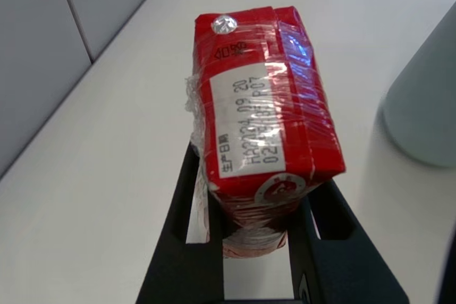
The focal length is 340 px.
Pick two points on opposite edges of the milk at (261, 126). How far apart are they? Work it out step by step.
Physical size ≈ 6.9 cm
Endpoints: (229, 13), (286, 213)
Size in the image = √((286 - 229)² + (213 - 13)²) = 208 px
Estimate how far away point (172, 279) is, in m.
0.091
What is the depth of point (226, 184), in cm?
9.2
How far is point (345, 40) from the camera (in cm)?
26.5
